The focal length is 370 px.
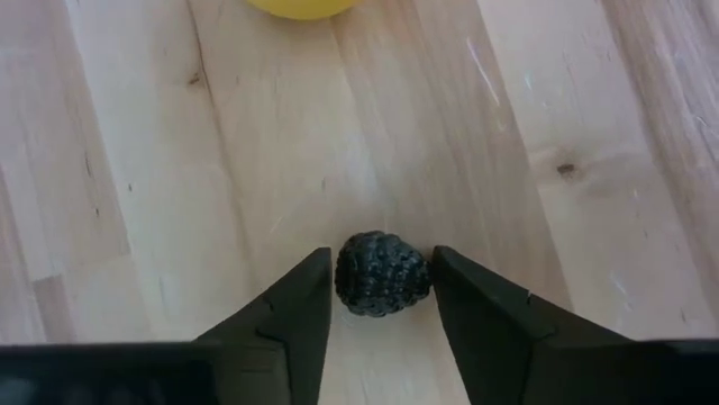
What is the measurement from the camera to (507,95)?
0.336ft

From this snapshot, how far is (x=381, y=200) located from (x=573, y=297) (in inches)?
2.36

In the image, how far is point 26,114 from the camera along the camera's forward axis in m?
0.129

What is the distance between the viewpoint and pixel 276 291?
0.246 feet

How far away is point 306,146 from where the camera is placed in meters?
0.112

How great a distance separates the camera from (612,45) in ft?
0.320

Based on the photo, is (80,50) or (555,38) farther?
(80,50)

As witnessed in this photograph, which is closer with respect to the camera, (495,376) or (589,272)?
(495,376)

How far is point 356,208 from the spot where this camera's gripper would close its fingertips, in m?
0.020

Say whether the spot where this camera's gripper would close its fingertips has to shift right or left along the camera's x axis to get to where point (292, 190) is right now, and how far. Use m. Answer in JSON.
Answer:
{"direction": "left", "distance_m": 0.030}

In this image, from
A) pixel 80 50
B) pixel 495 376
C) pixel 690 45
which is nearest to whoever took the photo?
pixel 495 376

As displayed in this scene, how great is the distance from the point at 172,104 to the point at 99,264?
0.061m

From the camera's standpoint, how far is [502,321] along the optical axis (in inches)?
2.75

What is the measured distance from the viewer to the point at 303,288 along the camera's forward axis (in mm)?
77

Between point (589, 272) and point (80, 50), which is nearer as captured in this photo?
point (589, 272)

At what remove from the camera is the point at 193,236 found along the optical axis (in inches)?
4.71

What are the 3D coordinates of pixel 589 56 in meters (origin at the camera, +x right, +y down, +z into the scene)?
(0.063, -0.039, 0.099)

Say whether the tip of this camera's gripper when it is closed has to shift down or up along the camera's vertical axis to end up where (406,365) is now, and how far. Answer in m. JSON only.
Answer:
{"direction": "down", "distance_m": 0.030}

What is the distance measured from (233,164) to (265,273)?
0.118 feet

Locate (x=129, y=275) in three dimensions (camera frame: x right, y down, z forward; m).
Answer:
(-0.077, 0.025, 0.124)

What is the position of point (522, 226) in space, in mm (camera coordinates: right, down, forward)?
(47, 7, 103)

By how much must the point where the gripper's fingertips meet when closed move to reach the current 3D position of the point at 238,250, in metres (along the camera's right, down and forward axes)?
(-0.048, -0.003, 0.008)

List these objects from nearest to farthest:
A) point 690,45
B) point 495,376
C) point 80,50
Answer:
1. point 495,376
2. point 690,45
3. point 80,50

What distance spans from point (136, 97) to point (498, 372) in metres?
0.132

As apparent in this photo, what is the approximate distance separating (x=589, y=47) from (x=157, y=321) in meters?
0.155

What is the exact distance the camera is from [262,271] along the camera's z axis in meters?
0.116
